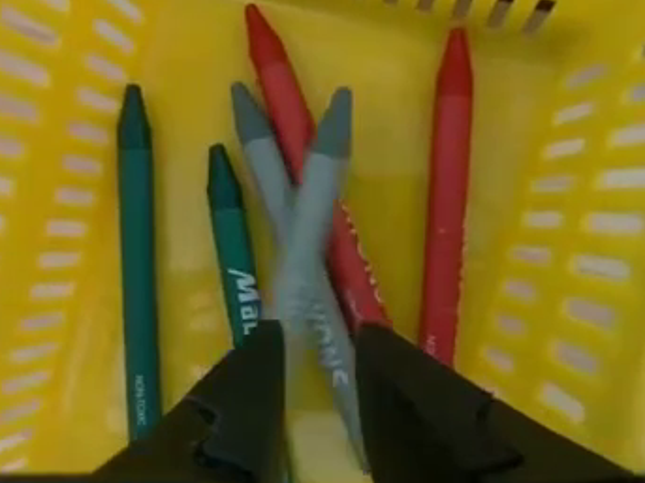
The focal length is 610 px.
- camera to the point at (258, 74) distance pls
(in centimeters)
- About 13.2 centimetres.
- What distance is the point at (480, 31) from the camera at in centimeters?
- About 12.7 centimetres.
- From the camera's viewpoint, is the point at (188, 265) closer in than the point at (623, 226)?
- No.
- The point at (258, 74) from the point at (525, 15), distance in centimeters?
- About 5.4 centimetres.
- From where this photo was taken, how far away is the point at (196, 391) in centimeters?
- About 7.6 centimetres.
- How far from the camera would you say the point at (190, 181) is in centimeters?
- About 13.8 centimetres.
